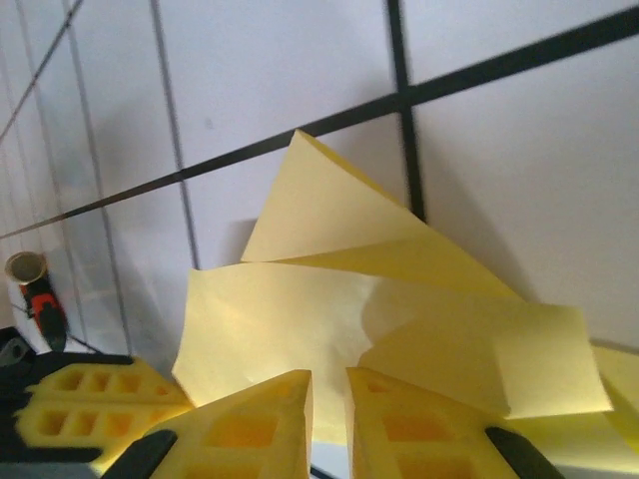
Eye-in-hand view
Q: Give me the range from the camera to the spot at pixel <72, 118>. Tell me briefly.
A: I'd estimate 23.7 centimeters.
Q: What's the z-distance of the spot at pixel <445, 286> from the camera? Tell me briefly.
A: About 7.2 centimeters.
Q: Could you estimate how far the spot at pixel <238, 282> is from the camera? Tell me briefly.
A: I'd estimate 10.7 centimeters.
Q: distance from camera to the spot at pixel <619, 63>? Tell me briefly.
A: 5.5 centimeters or so.
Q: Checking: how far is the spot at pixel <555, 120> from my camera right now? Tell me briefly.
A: The depth is 6.2 centimeters.
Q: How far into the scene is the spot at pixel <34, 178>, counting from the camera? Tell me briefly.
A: Approximately 33.9 centimeters.
